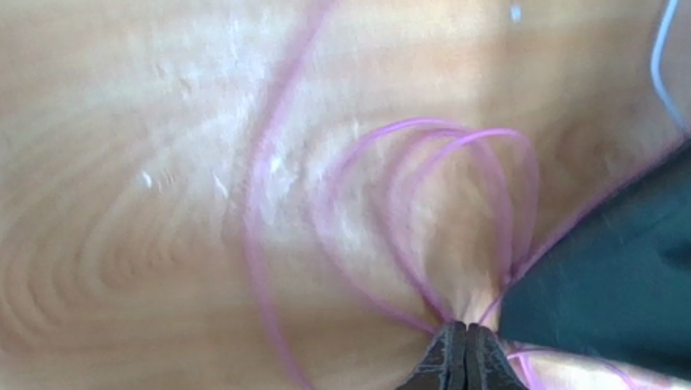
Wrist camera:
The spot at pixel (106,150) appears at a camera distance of 114 millimetres.
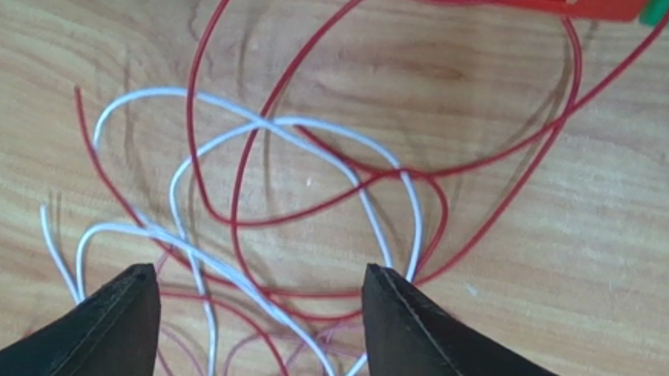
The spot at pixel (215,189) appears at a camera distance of 231 millimetres.
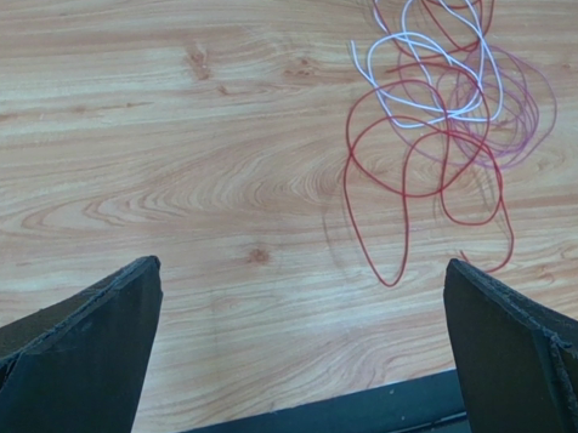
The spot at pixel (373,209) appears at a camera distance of 442 millimetres.
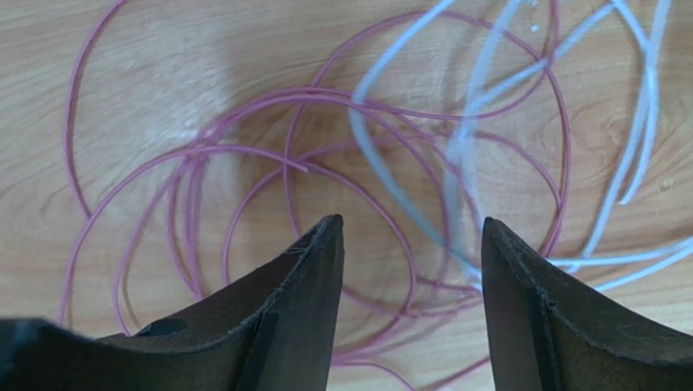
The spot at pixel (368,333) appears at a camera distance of 172 millimetres.
